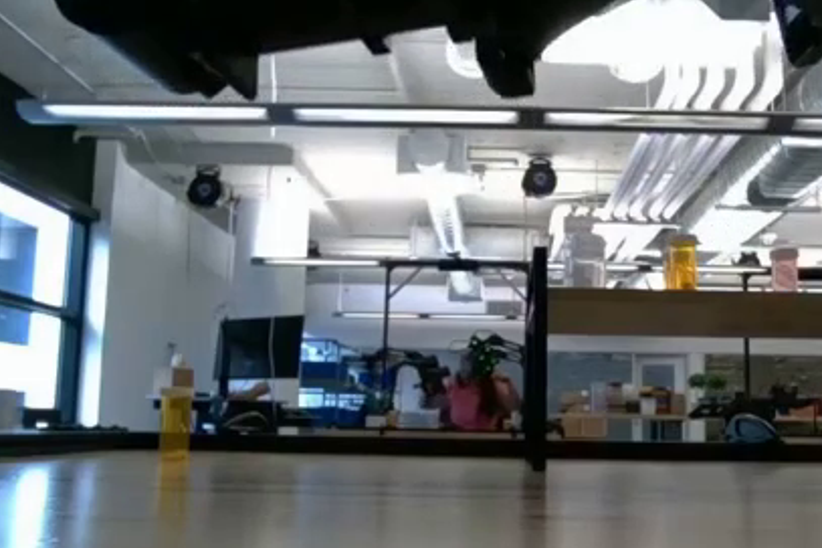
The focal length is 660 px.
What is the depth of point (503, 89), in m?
0.375
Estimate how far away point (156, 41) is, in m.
0.306
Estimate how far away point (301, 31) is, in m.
0.302
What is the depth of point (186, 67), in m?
0.329
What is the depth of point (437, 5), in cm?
28.4
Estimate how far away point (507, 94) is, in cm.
38.1
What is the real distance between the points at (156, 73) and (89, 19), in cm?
3.9
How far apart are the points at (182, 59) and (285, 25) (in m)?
0.063
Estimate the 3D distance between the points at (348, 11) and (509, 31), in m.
0.083
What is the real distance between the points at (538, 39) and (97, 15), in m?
0.201
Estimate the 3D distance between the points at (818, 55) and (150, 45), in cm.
34.3
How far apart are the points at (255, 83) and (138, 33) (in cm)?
5.2
